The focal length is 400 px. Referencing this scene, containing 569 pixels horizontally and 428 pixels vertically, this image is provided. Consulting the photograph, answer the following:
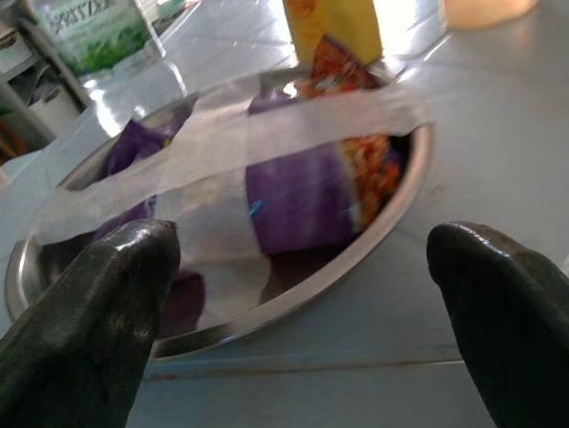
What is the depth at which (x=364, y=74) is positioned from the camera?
6.34 inches

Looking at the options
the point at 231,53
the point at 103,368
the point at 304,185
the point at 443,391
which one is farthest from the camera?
the point at 231,53

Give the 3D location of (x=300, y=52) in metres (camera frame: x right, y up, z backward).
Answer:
(0.010, 0.103, -0.258)

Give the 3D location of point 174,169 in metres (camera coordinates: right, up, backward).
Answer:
(-0.040, 0.016, -0.146)

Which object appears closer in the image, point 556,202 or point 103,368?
point 103,368

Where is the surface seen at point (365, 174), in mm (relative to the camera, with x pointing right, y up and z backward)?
(24, 12, -123)

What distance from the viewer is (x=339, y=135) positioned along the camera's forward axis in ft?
0.429

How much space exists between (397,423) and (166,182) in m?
0.102

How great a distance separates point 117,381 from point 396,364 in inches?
2.70

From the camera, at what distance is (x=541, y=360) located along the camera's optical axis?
64 mm

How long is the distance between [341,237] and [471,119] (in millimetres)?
98

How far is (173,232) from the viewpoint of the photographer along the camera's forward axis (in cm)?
10.4

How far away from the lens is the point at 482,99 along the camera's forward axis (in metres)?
0.186

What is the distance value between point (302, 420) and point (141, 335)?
0.051 m

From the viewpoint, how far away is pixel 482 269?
0.079 m

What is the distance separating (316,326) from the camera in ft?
0.400

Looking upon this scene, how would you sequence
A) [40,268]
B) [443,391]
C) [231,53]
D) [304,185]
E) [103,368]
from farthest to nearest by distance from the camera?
[231,53] → [40,268] → [304,185] → [443,391] → [103,368]

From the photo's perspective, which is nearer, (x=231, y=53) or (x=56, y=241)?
(x=56, y=241)

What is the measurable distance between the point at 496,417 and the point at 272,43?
1.186ft

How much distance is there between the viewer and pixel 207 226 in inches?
5.05

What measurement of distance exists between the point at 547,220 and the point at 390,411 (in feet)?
0.248

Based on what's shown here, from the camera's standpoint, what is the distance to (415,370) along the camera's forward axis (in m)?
0.100

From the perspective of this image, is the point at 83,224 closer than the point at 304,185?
No
